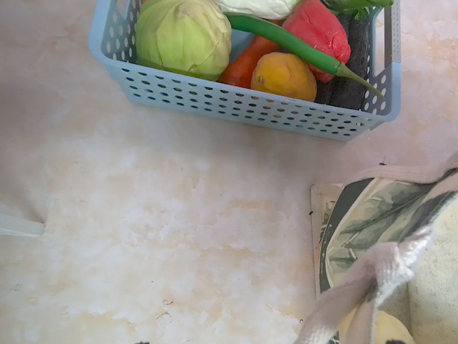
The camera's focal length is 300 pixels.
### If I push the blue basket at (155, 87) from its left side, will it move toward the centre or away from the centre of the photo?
toward the centre

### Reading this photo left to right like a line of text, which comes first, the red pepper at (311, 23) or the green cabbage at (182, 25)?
the green cabbage

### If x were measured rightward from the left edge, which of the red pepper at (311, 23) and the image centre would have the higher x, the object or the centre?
the object

